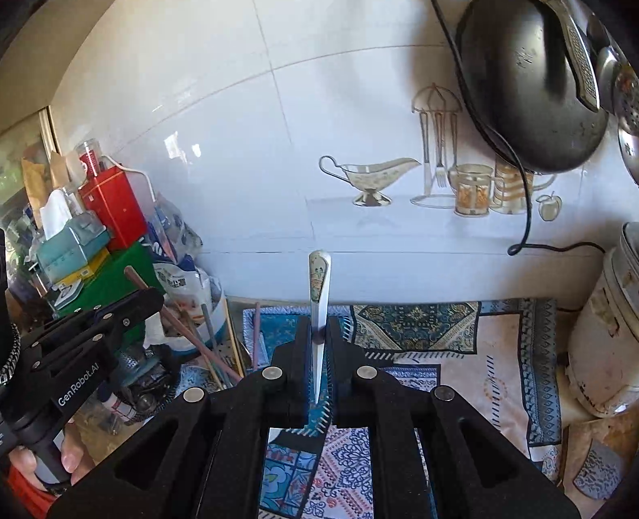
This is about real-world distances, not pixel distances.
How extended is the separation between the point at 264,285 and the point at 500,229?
0.45 meters

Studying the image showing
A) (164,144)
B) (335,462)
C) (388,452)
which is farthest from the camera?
(164,144)

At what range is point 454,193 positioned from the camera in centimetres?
29.1

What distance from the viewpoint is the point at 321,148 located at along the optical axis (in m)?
0.31

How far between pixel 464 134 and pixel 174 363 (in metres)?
0.61

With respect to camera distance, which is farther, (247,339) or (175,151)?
(247,339)

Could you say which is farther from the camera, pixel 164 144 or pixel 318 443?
pixel 164 144

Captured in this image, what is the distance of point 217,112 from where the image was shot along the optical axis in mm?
305

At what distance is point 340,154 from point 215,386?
18.30 inches

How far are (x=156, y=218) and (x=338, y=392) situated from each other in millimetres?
412

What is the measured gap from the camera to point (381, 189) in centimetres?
32.1

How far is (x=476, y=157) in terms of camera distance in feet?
0.82

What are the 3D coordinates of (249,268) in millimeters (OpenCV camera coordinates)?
(-141, 18, 489)

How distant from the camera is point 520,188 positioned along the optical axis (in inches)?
9.80

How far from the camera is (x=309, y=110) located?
279mm

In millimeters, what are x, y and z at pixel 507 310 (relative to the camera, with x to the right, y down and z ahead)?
(347, 91, 357)

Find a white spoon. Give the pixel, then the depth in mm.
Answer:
(319, 294), 113 mm

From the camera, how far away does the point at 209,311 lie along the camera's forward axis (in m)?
0.44
